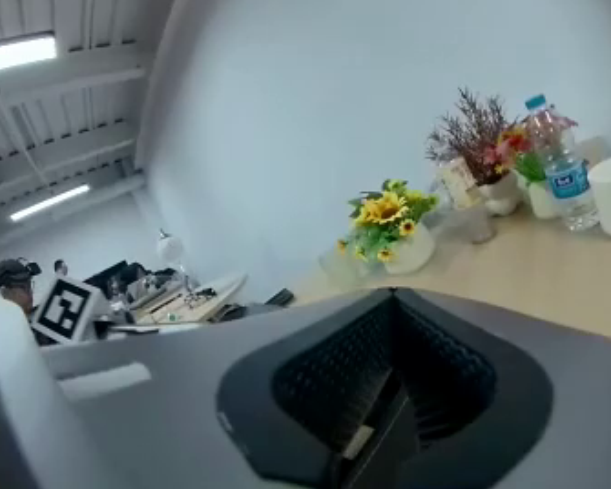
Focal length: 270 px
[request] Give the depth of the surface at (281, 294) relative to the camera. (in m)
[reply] About 0.890 metres.
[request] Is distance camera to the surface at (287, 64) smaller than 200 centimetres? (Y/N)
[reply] Y.
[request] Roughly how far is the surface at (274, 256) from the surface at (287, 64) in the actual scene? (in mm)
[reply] About 1317 millimetres.
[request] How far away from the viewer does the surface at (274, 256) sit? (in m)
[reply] About 2.098 metres.
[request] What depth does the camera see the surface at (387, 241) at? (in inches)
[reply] About 21.4 inches.
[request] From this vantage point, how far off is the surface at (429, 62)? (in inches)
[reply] About 27.4 inches.
